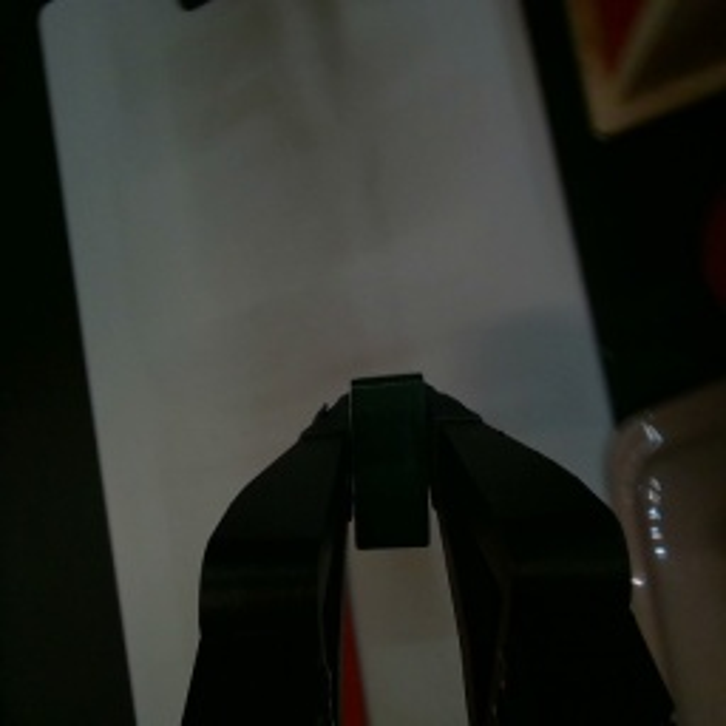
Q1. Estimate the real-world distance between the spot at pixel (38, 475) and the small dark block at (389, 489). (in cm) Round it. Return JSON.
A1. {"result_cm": 26}

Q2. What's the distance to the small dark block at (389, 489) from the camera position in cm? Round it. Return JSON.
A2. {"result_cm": 12}

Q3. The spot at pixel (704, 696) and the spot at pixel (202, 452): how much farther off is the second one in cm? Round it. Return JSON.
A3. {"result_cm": 6}

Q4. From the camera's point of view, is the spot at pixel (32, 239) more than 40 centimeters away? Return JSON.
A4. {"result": false}

